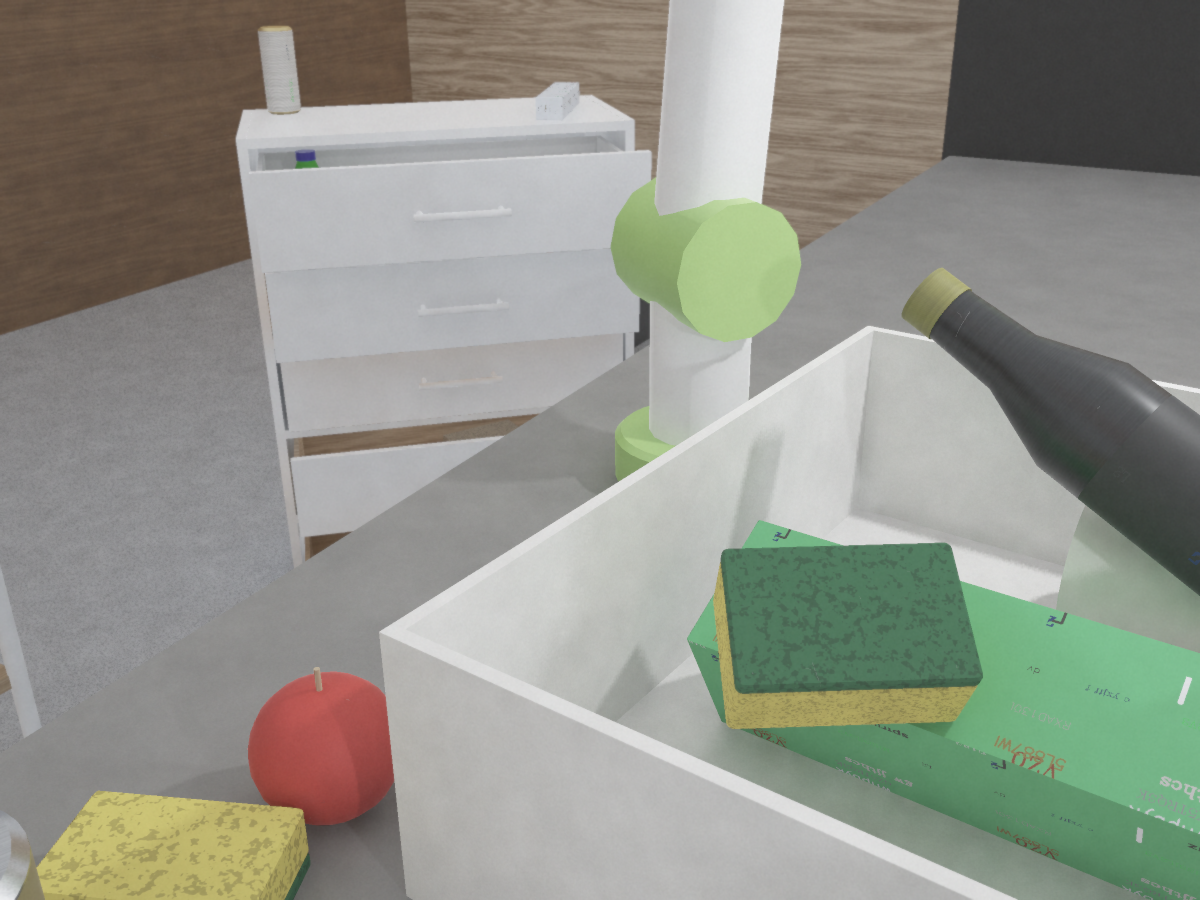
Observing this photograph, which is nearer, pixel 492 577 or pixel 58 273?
pixel 492 577

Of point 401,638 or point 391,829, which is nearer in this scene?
point 401,638

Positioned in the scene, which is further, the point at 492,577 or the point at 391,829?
the point at 391,829

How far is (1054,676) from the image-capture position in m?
0.43

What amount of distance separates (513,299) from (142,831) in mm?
1390

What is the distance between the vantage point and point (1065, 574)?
1.817 feet

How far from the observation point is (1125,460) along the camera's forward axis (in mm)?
494

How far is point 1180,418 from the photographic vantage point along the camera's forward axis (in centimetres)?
49.5

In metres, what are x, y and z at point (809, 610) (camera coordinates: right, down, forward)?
(0.075, 0.057, 0.419)

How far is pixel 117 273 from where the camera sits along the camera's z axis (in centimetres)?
366.2

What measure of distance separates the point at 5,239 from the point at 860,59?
2.61 metres

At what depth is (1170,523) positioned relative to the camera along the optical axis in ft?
1.60

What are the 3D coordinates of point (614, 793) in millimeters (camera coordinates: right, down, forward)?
(4, 105, 356)

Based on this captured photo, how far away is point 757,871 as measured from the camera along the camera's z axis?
1.086 feet

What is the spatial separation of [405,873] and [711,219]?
1.279 ft

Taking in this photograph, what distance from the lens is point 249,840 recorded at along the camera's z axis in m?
0.44

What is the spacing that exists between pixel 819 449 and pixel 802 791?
0.733 feet

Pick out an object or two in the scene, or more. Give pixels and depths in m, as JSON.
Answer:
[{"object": "bottle", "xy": [1081, 420], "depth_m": 0.502}]
